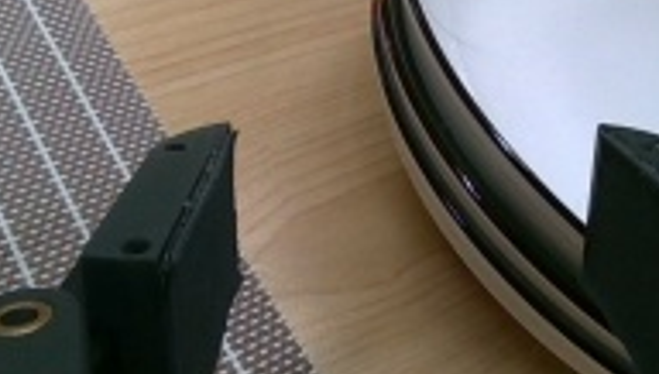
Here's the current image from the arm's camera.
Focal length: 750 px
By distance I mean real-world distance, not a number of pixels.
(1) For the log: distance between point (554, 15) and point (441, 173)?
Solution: approx 8 centimetres
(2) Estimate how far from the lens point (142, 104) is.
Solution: Estimated at 17 centimetres.
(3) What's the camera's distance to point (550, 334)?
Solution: The camera is 13 centimetres from point (550, 334).
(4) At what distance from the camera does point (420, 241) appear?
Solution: Point (420, 241) sits about 17 centimetres away.
